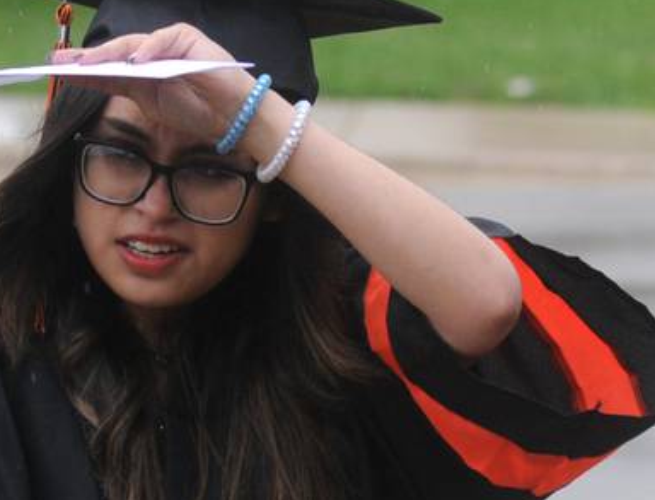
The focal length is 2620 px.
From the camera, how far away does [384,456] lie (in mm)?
2786

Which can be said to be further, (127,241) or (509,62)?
(509,62)

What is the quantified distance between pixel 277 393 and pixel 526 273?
29cm

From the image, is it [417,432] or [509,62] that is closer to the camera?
[417,432]

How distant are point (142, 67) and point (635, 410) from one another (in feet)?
2.14

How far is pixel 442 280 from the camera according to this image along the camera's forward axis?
2.59 meters

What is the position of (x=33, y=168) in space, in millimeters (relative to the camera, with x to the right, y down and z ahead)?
(-307, -85, 2728)

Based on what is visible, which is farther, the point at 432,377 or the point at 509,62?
the point at 509,62

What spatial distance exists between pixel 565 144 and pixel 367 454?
37.6ft

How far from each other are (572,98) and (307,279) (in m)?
13.1

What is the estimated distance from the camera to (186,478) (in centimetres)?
268

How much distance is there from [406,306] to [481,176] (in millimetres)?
10873

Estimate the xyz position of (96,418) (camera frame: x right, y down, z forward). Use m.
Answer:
(-0.24, 0.17, 2.66)

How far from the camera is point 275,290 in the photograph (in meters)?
2.80

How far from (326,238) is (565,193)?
34.1 ft

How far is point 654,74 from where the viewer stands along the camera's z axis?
16.6m

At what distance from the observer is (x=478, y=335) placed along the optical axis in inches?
103

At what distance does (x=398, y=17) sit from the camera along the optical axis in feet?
9.12

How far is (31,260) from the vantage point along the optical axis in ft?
9.15

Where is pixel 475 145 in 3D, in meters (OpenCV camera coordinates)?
(0.79, -0.56, 14.06)

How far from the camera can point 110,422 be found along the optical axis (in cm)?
266
